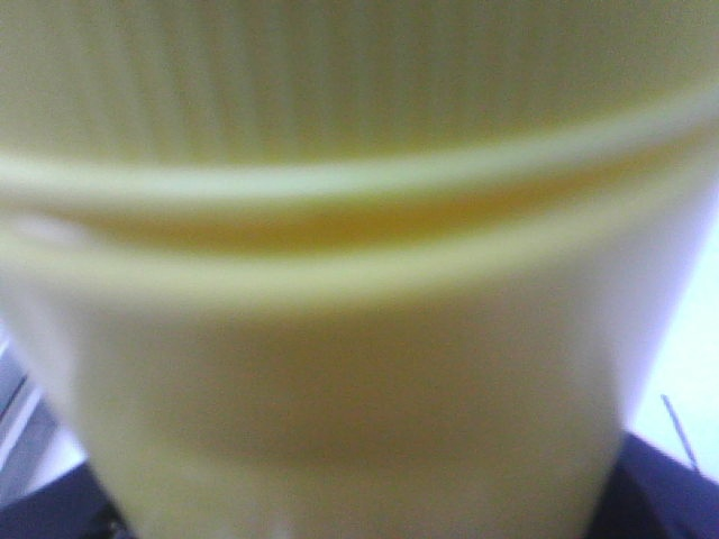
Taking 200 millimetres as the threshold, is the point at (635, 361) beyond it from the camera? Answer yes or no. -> Yes.
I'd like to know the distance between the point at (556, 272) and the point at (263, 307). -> 153 millimetres.
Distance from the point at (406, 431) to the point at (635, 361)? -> 130 millimetres.
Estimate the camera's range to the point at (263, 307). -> 286 millimetres.
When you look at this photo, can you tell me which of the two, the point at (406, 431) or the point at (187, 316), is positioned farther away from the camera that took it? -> The point at (187, 316).
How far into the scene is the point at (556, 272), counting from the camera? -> 288 millimetres.
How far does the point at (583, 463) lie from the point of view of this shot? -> 76 millimetres.
